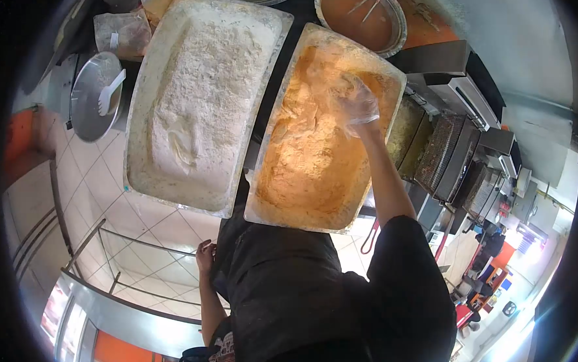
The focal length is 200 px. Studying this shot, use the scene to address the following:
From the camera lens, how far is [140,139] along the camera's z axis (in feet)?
1.380

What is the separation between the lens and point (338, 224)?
0.595 meters

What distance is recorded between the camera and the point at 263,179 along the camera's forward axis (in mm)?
586

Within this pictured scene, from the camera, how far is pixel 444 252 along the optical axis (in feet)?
7.765

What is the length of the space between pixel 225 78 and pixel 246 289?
50.5 cm

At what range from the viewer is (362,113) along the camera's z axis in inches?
15.88

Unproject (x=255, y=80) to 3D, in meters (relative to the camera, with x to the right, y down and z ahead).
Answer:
(-0.096, -0.274, 0.496)

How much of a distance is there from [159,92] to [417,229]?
688 millimetres

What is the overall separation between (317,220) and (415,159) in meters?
0.549

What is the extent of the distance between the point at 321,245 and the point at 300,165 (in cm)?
24.4

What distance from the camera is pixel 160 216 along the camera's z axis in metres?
1.314

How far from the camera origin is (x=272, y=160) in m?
0.590

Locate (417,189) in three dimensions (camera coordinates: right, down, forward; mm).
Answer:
(599, 35, 805)

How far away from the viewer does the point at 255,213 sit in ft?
1.684

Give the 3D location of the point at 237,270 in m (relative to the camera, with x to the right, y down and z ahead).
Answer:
(-0.127, 0.212, 0.437)

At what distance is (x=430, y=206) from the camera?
79.7 cm

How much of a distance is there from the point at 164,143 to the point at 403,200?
24.13 inches

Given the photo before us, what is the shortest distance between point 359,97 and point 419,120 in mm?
492
